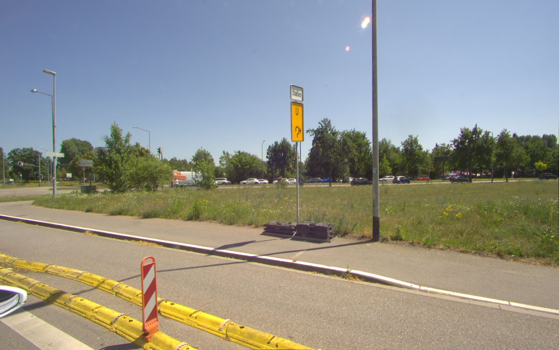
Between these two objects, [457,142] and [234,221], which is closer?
[234,221]

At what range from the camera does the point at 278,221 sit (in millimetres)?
7529

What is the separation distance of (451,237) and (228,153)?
67.0 meters

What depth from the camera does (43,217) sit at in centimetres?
1124

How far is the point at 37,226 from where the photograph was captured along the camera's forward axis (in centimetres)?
992

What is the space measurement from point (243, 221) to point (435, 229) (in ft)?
17.2

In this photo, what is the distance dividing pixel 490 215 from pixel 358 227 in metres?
4.76

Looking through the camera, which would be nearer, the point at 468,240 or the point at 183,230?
the point at 468,240

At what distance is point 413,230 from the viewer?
7169mm

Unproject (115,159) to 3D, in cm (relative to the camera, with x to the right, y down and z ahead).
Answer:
(-1384, -168, 2402)

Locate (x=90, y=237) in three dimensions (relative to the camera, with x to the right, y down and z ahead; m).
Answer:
(-5.27, 1.51, 7.94)

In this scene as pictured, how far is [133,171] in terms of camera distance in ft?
83.7

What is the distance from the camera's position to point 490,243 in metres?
5.76

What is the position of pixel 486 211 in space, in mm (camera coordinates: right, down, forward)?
(7289, 1072, 10091)

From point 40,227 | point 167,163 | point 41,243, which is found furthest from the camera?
point 167,163

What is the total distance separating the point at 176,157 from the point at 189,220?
53.4 metres

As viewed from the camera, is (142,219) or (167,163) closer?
(142,219)

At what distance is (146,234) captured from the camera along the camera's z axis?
7.69m

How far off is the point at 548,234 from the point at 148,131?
54.0 meters

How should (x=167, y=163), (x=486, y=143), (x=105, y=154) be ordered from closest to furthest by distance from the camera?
(x=105, y=154), (x=167, y=163), (x=486, y=143)

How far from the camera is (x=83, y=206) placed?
13849 mm

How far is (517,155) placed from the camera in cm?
5464

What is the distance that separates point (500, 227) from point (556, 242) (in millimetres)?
2191
